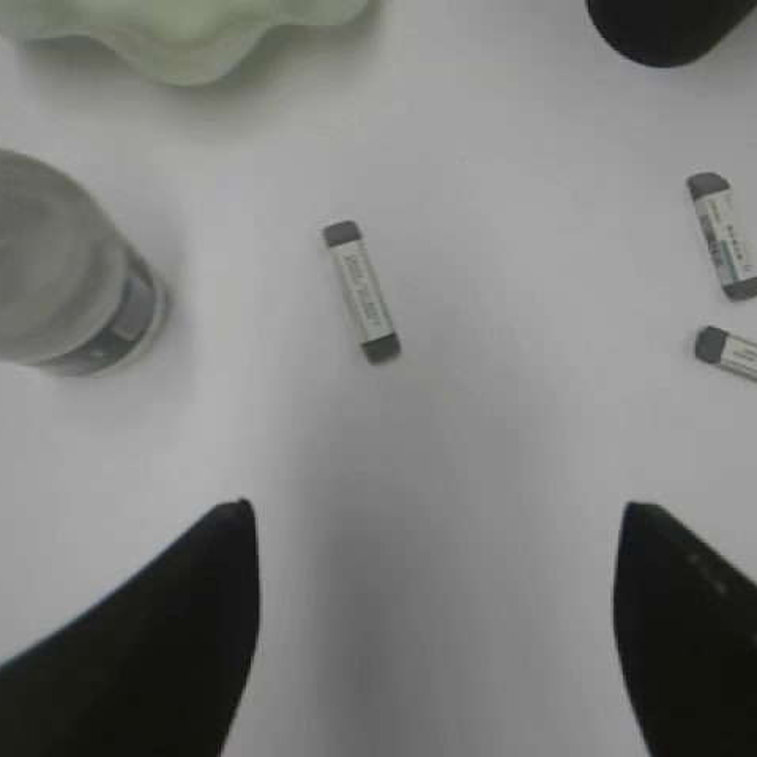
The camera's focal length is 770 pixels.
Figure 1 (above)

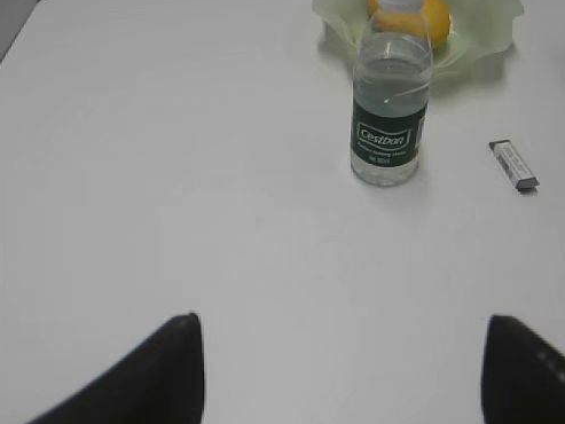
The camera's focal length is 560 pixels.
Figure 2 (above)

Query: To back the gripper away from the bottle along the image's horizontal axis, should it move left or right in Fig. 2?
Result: left
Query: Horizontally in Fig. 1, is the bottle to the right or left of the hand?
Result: left
